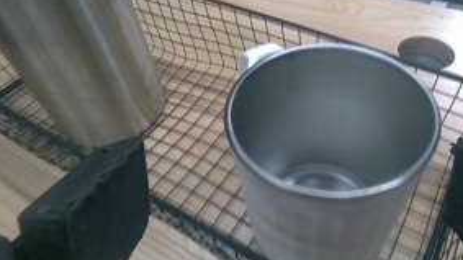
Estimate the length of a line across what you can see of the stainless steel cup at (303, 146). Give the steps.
Actual span ≈ 8.2 cm
Endpoints: (225, 106), (406, 199)
Span in the image = √((406 − 225)² + (199 − 106)²) = 203 px
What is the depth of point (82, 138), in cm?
26.3
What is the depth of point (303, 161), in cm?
23.2
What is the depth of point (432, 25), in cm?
35.4
